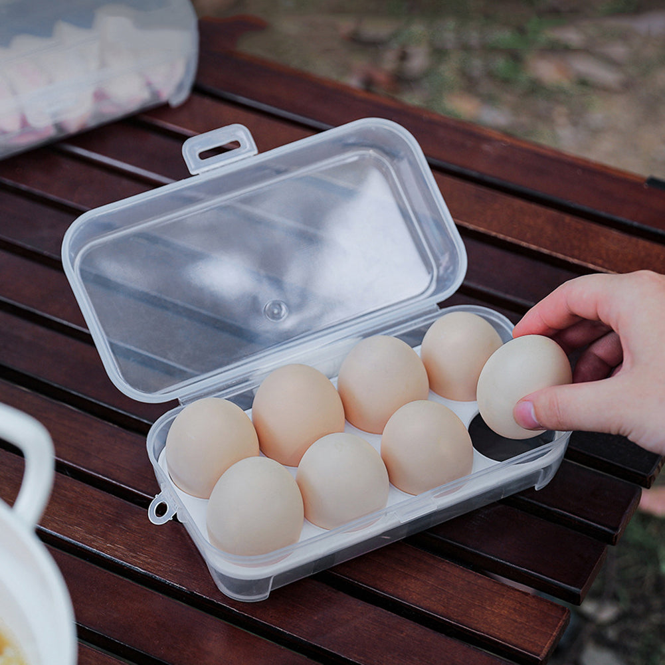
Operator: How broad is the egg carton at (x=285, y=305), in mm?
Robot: ~191 mm.
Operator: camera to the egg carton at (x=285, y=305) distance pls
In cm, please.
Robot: ~60.2 cm.
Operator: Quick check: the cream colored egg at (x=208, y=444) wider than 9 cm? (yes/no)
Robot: No.
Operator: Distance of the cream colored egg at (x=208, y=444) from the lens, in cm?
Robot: ~53.5 cm.
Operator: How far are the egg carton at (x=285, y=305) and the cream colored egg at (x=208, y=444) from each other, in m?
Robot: ~0.097 m.
